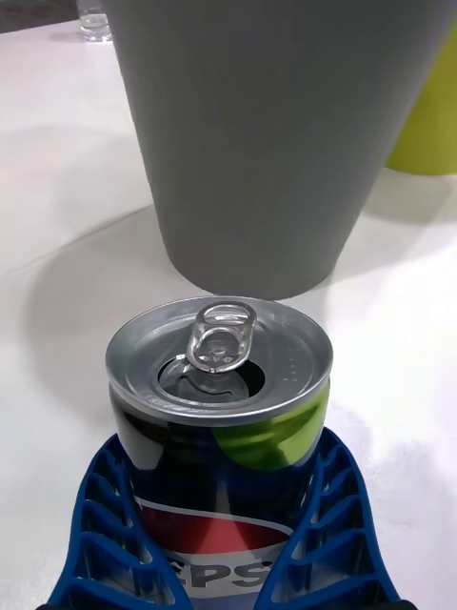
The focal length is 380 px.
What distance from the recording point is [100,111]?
48.0 cm

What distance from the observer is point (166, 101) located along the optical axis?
7.16 inches

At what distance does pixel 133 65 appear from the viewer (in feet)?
0.598

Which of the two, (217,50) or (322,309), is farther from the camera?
(322,309)

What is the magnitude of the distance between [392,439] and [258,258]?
0.138m

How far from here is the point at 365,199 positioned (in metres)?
0.247

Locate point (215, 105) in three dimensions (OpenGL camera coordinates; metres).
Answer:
(-0.005, 0.093, -0.172)

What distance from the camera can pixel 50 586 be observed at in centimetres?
17.1

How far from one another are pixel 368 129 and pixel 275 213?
0.064m

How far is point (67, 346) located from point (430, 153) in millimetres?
395

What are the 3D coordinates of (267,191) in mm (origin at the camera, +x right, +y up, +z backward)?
(22, 64, -206)

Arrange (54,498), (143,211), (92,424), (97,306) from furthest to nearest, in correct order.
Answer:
(143,211)
(97,306)
(92,424)
(54,498)

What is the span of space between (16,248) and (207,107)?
226 millimetres

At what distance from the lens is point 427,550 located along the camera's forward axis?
18.5 cm

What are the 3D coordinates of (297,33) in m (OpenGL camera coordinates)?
(0.027, 0.105, -0.142)

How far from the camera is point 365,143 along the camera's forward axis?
0.193 meters

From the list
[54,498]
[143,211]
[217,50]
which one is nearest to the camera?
[217,50]

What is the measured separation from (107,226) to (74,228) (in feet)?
0.093

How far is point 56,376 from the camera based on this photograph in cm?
24.2

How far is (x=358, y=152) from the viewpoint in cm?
19.6

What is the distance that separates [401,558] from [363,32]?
236 mm

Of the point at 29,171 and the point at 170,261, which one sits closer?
the point at 170,261

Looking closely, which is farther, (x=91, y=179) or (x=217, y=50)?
(x=91, y=179)
